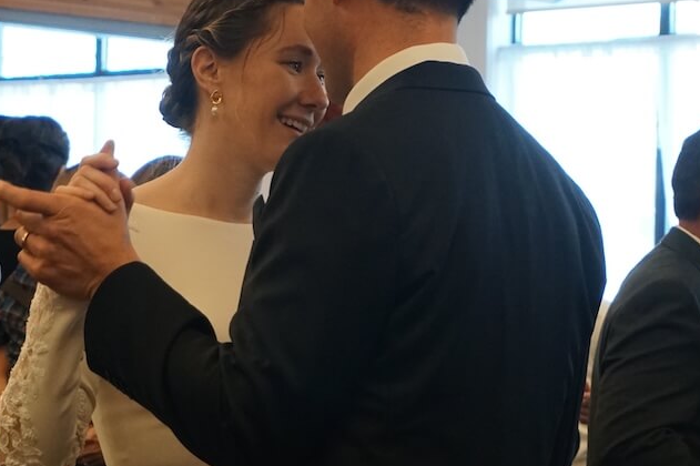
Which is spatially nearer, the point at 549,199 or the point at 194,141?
the point at 549,199

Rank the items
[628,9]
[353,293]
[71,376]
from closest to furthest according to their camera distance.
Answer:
[353,293]
[71,376]
[628,9]

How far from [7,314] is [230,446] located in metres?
1.84

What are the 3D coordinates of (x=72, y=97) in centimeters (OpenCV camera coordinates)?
(-234, -114, 1441)

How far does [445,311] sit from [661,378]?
138 centimetres

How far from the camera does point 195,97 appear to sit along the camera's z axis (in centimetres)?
212

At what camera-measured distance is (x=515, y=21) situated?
12.1 meters

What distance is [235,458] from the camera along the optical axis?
5.05 ft

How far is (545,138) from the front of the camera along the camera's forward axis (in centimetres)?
1165

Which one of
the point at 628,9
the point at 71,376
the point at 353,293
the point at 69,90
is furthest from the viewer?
the point at 69,90

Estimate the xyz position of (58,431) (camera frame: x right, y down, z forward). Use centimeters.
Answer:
(-33, 22, 190)

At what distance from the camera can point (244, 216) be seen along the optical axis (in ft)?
6.94

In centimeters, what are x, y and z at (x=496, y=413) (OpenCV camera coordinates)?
(14, 17, 160)

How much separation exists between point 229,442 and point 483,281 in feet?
0.93

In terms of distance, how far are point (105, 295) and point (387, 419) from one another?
0.98ft

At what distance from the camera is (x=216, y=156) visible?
2088 mm

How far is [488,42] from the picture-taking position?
39.1 ft

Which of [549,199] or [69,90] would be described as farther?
[69,90]

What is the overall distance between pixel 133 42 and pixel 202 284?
12.3 m

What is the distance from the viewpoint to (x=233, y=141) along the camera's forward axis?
2.06 m

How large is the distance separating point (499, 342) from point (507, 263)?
3.0 inches

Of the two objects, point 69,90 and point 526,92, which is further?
point 69,90

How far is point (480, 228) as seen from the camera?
5.28ft
